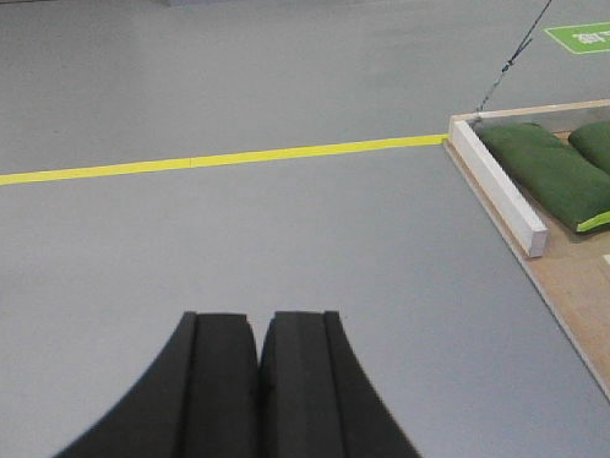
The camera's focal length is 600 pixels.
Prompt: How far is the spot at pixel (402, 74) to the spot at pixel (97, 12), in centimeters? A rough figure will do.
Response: 159 cm.

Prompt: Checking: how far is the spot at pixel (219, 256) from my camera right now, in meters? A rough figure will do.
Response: 1.46 m.

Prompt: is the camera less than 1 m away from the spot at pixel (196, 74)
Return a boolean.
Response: False

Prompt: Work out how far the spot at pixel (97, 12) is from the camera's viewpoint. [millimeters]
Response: 2871 mm.

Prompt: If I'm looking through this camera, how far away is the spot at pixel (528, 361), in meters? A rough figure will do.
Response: 1.21 m.

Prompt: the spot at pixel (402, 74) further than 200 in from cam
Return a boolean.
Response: False

